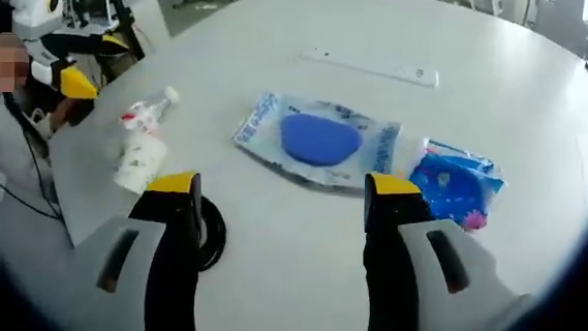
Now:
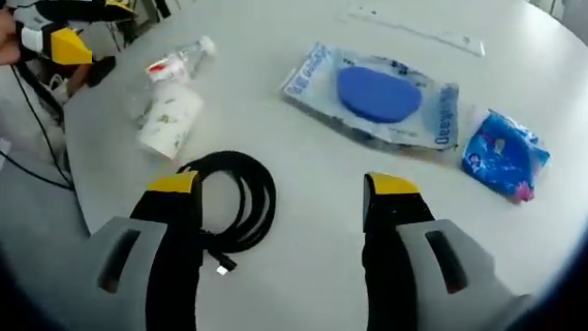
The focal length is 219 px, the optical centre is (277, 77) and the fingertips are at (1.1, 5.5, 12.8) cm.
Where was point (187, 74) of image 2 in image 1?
[155, 120]
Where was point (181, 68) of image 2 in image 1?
[148, 116]
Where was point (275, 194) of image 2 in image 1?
[225, 230]
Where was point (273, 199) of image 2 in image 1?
[224, 233]
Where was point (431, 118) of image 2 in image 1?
[368, 159]
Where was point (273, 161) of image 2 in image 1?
[224, 201]
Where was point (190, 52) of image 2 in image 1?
[156, 101]
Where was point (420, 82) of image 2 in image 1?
[361, 125]
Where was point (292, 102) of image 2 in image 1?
[242, 149]
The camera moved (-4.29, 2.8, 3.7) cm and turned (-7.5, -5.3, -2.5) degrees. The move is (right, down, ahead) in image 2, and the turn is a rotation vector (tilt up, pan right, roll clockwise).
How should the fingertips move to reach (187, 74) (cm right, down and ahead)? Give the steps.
Match in image 1: (155, 120)
Lens distortion: too large to triangulate
Depth ≈ 31.3 cm
Right of the camera ≈ -13.7 cm
Down from the camera ≈ -0.3 cm
From the fingertips = (right, down, depth) - fingertips = (-13.7, -0.3, 31.3) - (1.1, 5.5, 12.8) = (-14.8, -5.8, 18.5) cm
Between the fingers? no
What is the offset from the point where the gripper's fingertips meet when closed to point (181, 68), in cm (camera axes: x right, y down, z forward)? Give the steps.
Match in image 1: (148, 116)
Lens distortion: too large to triangulate
Depth ≈ 29.9 cm
Right of the camera ≈ -14.2 cm
Down from the camera ≈ -1.2 cm
From the fingertips = (right, down, depth) - fingertips = (-14.2, -1.2, 29.9) - (1.1, 5.5, 12.8) = (-15.3, -6.7, 17.1) cm
Between the fingers? no
